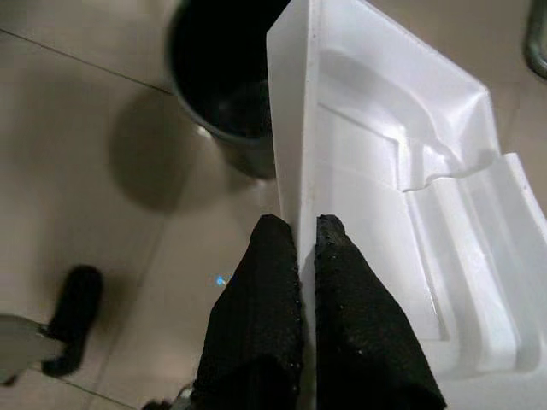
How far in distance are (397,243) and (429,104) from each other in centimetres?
10.5

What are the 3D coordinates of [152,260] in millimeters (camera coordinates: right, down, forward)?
(-221, 114, 608)

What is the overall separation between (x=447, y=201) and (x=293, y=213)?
15.0 cm

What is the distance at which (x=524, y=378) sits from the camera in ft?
0.53

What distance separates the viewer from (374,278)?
0.229ft

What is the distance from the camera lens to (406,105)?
0.22 m

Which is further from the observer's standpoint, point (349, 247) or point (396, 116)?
point (396, 116)

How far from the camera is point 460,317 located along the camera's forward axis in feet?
0.56

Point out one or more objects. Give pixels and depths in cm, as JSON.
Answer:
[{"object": "foam tray", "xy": [402, 221], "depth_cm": 18.7}]

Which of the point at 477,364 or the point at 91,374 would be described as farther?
the point at 91,374

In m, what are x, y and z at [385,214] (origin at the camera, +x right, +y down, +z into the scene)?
(0.058, 0.009, 0.182)

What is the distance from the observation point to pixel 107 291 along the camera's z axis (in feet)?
1.94

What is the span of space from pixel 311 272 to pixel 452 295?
0.13m

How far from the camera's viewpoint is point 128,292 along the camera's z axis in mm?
594

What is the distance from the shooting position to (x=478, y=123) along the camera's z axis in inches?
9.13

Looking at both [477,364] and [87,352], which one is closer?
[477,364]

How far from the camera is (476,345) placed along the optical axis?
0.17m

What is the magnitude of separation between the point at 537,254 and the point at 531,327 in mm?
38
